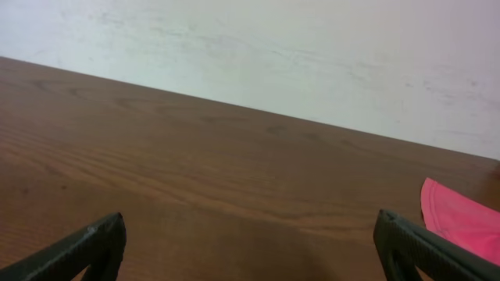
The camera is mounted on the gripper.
the coral cloth @ [458, 218] side relative to gripper (left/right): Right
approach-axis distance from the fingertips to the coral cloth @ [458, 218]: 23.0 centimetres
